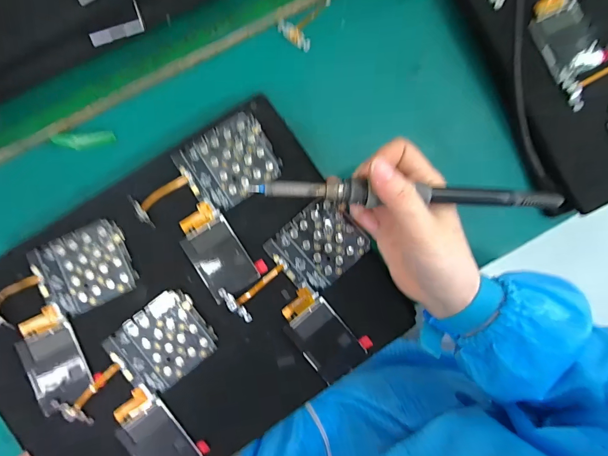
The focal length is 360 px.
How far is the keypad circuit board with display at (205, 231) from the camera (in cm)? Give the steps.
Edges: (141, 220), (254, 115)
Actual size across the view ≈ 13.1 cm
Size in pixels = √((254 − 141)² + (220 − 115)²) = 154 px
Depth = focal length × actual size ÷ size in pixels = 360 × 13.1 ÷ 154 = 30.6 cm
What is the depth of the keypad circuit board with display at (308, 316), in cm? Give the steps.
Edges: (261, 277), (365, 357)
Actual size across the view ≈ 11.2 cm
Size in pixels = √((365 − 261)² + (357 − 277)²) = 131 px
Depth = focal length × actual size ÷ size in pixels = 360 × 11.2 ÷ 131 = 30.8 cm
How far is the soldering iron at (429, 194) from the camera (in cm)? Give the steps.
Edges: (248, 186), (558, 208)
Actual size across the view ≈ 21.6 cm
Size in pixels = √((558 − 248)² + (208 − 186)²) = 311 px
Depth = focal length × actual size ÷ size in pixels = 360 × 21.6 ÷ 311 = 25.0 cm
